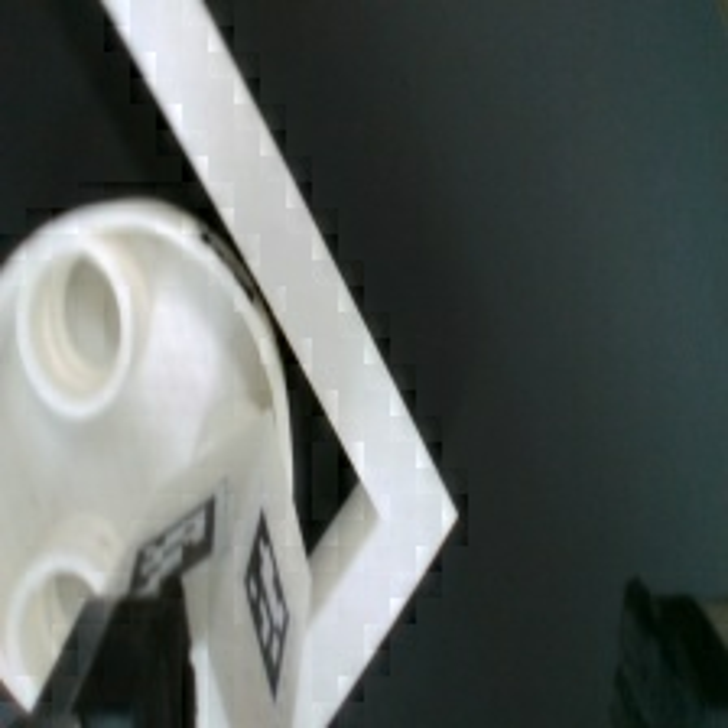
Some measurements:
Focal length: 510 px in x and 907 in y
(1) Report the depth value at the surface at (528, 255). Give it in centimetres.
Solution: 20.0
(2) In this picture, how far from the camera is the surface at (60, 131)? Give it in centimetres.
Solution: 16.7
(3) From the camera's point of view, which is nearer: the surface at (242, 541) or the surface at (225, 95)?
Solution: surface at (242, 541)
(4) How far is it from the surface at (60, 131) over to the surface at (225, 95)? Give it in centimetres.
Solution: 6.3
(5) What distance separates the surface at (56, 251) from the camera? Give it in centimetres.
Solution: 14.3
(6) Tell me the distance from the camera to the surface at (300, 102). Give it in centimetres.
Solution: 18.0
